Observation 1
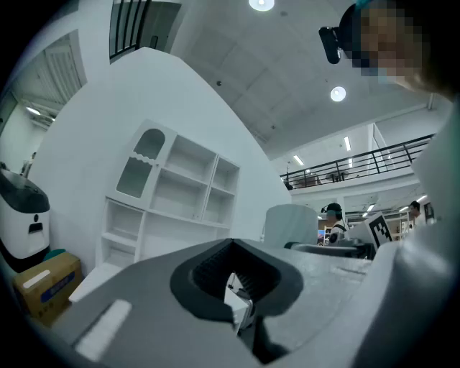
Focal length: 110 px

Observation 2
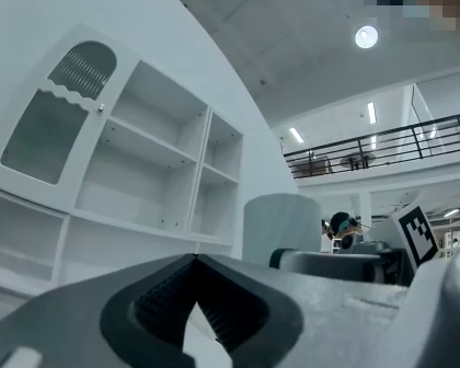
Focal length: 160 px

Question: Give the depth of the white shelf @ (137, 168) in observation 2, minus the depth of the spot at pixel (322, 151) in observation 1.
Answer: -302 centimeters

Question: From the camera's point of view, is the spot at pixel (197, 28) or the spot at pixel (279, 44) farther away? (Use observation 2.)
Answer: the spot at pixel (279, 44)

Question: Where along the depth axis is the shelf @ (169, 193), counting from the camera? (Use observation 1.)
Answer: ~90 centimeters

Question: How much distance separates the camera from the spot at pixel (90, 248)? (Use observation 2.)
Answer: ~51 centimeters

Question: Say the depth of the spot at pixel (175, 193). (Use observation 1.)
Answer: ~93 centimeters

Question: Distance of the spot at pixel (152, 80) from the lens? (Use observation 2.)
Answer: ~60 centimeters

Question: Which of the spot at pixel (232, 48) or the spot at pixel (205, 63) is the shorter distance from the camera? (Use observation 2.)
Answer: the spot at pixel (205, 63)

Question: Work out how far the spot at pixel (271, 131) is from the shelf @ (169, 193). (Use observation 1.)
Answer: ~504 centimeters

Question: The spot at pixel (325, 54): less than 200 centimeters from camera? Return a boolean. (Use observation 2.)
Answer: false

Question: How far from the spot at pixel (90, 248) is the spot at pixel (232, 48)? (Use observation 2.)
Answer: ~464 centimeters

